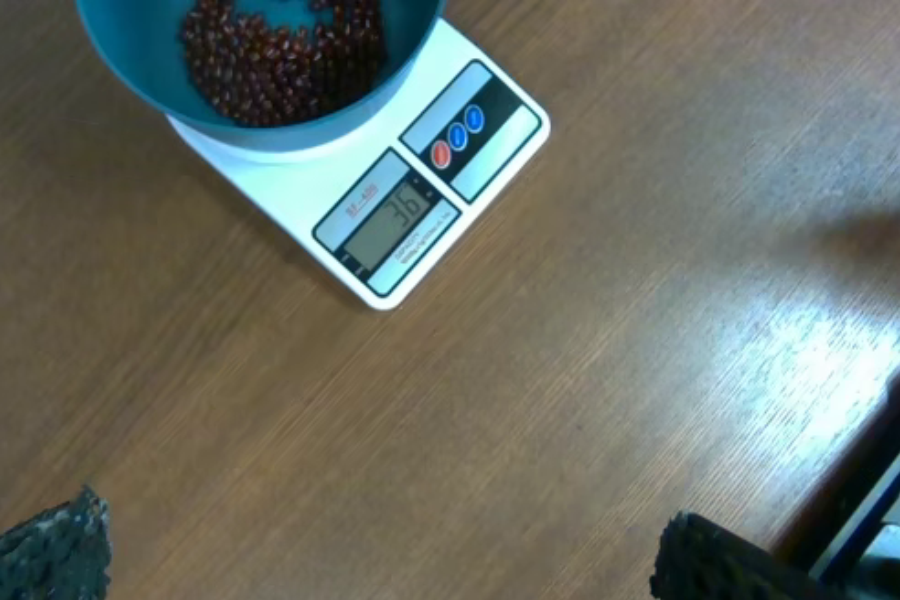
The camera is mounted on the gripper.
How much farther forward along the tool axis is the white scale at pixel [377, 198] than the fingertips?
About 10.3 inches.
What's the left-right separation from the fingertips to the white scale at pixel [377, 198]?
Left: 0.3 inches.
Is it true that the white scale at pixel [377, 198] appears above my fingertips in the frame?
Yes.
